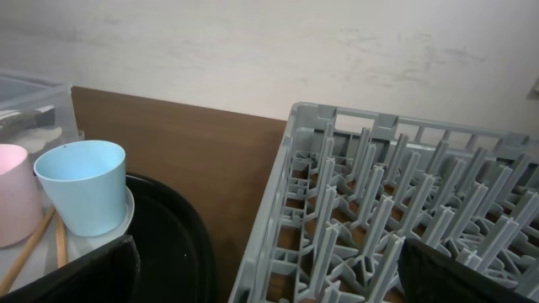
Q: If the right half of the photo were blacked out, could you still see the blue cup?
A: Yes.
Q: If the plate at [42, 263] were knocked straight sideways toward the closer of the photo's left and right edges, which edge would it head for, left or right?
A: Left.
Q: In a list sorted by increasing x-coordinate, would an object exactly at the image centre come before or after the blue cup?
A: After.
